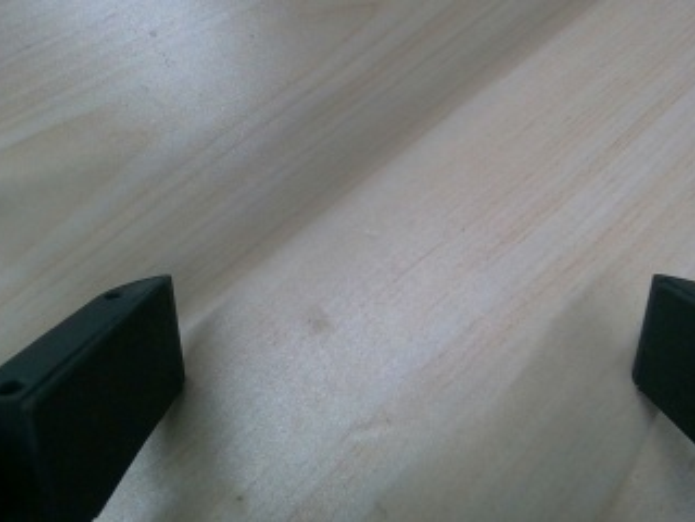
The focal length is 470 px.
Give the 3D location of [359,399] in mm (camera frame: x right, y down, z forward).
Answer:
(3, 37, 127)

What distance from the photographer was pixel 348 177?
162 mm

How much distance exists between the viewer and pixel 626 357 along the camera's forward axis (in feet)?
0.426

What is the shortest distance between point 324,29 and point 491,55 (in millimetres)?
72

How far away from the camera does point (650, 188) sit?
0.158m

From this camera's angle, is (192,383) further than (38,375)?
Yes

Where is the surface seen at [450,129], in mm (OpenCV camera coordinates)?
(38, -48, 172)

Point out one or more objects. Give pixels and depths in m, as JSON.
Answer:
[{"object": "light wooden table", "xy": [422, 196], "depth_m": 0.158}]

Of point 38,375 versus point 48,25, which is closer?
point 38,375

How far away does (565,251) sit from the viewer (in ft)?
0.482

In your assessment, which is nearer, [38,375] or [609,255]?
[38,375]

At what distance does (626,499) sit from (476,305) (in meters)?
0.060

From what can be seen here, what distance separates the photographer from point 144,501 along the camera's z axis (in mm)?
96

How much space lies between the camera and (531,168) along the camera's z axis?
0.535ft

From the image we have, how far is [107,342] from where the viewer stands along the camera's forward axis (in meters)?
0.073

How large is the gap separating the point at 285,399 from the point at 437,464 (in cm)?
4.3

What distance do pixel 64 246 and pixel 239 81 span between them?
8.9cm

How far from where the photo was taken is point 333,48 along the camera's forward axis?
0.195 meters
